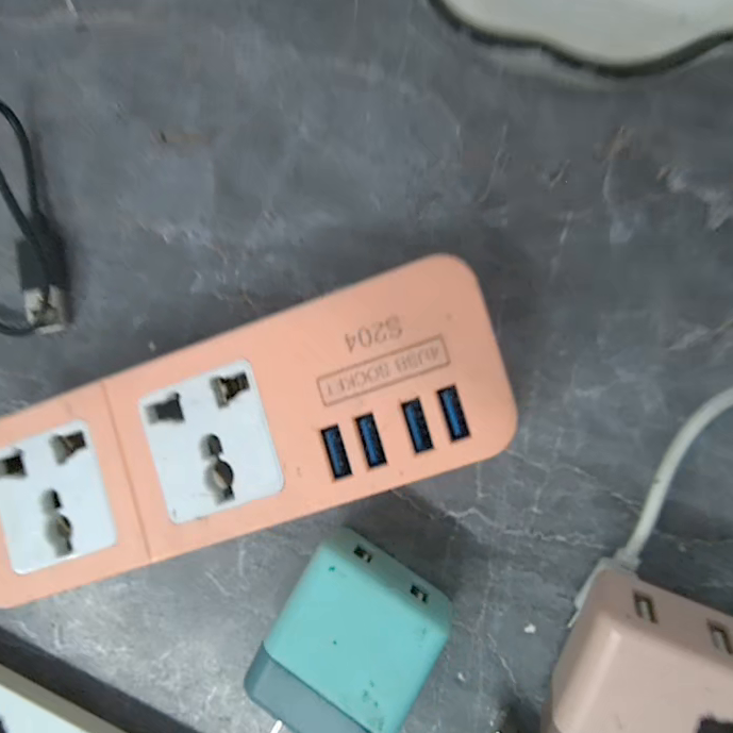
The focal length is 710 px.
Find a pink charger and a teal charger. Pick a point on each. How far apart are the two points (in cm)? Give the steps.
Pink charger: at (644, 688), depth ≈ 16.7 cm
Teal charger: at (351, 646), depth ≈ 18.6 cm
Offset across the image ≈ 6.8 cm
Depth offset = 18.6 - 16.7 = 1.9 cm
Straight-line distance = √(offset across the image² + depth offset²) = √(6.8² + 1.9²) = 7.1 cm
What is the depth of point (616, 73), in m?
0.154
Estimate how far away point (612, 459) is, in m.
0.198
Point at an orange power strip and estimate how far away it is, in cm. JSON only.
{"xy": [234, 431], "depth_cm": 18.8}
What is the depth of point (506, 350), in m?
0.204
